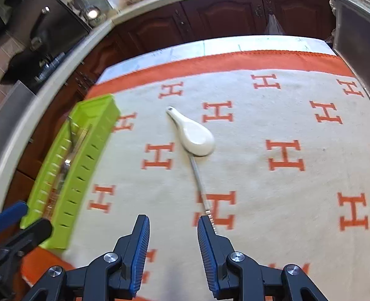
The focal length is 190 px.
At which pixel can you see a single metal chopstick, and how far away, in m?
(200, 183), 0.228 m

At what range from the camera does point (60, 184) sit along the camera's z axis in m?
0.31

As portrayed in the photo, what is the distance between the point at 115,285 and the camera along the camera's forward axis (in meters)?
0.06

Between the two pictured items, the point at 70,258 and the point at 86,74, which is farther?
the point at 86,74

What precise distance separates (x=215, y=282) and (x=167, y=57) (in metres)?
0.50

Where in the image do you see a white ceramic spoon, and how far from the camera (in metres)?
(196, 137), 0.256 metres

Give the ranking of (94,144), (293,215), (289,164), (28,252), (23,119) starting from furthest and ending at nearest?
(23,119)
(94,144)
(289,164)
(293,215)
(28,252)

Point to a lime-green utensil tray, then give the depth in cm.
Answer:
(90, 155), 29.6 cm

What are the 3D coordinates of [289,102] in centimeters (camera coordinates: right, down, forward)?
(16.2, -7.8, 25.6)

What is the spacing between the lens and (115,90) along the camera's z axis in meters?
0.44

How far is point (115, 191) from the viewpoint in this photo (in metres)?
0.27

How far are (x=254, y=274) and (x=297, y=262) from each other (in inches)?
5.37

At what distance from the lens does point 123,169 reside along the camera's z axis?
11.17 inches

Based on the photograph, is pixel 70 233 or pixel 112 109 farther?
pixel 112 109

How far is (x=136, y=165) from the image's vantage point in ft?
0.92

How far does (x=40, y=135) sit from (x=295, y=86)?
64.3 cm

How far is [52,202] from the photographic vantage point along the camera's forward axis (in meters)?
0.30

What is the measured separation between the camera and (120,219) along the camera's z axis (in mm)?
236

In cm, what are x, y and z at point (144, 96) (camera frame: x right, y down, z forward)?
(-8.2, -11.5, 37.7)

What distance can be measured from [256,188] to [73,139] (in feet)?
1.16

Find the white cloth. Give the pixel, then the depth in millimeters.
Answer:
(287, 111), 248 millimeters
